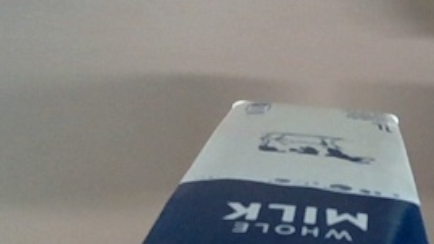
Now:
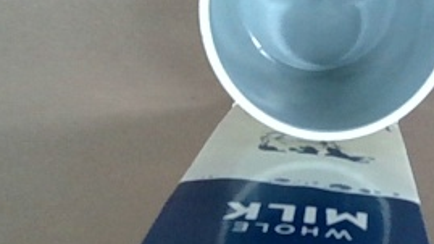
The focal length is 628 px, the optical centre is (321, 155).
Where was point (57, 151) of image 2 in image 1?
[305, 71]
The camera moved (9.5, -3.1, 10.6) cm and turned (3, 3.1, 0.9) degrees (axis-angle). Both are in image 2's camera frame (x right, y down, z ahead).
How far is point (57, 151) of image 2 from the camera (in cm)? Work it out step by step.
Same point in image 1: (305, 71)
Lens distortion: small
Without the rotation = (305, 71) rotated by (-3, -3.1, -0.9) degrees = (270, 105)
Disparity in x = 270 - 57 = 213 px
Pixels from centre = 270 - 321 = -51 px
Depth = (focal length * move right - pixels from centre * move ahead) / disparity = (628 * 9.5 - (-51) * 10.6) / 213 = (5966 - (-540.6)) / 213 = 6506.6 / 213 = 30.5 cm
